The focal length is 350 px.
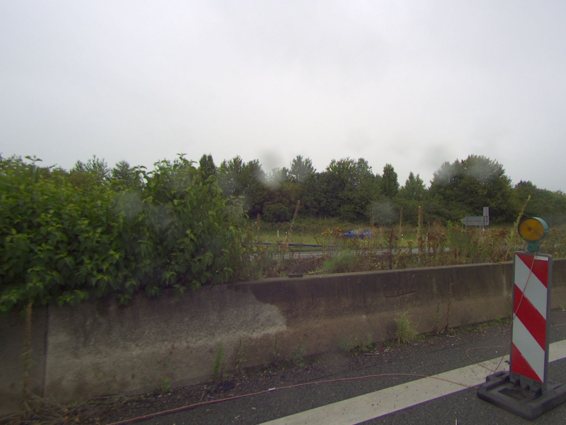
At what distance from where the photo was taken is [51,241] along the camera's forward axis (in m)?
2.84

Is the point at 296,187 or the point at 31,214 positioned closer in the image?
the point at 31,214

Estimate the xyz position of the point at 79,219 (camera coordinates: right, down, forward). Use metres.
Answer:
(-1.77, 0.06, 3.08)

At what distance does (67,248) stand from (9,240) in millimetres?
521

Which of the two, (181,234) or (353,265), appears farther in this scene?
(353,265)

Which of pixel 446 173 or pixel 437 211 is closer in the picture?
pixel 437 211

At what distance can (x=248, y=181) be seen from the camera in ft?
191

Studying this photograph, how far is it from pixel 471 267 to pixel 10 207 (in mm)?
5590

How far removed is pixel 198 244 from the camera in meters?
3.47

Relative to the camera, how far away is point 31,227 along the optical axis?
2875 mm

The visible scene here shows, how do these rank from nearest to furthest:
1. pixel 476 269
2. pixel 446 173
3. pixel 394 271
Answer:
pixel 394 271, pixel 476 269, pixel 446 173

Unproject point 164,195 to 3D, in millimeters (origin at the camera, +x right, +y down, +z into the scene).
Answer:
(-1077, -149, 3219)

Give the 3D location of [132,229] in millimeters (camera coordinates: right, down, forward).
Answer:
(-1277, 139, 3000)

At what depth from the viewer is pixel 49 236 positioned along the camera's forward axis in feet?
8.70

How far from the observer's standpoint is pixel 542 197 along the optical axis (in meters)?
59.7

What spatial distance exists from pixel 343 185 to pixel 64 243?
5676cm

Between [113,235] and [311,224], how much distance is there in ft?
167

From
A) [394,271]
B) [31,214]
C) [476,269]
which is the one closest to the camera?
[31,214]

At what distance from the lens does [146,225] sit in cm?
308

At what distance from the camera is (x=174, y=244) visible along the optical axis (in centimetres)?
311

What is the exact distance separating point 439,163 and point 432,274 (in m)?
62.2

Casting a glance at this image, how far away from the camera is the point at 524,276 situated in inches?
118

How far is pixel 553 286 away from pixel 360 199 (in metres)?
50.3
